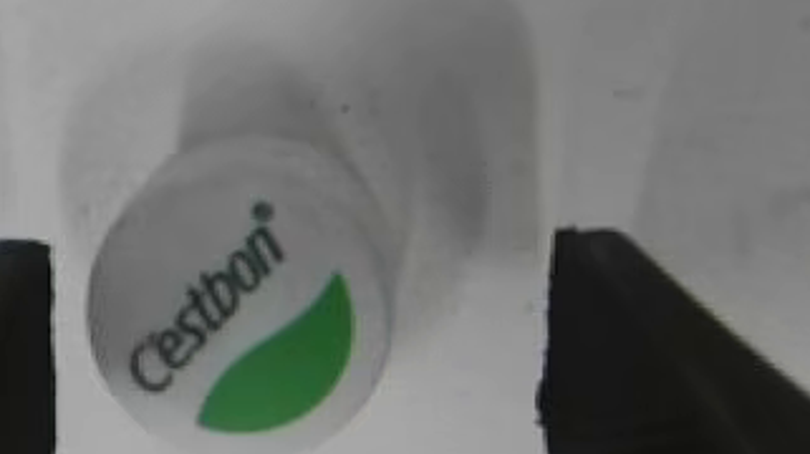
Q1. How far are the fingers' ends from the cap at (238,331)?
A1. Around 0.7 cm

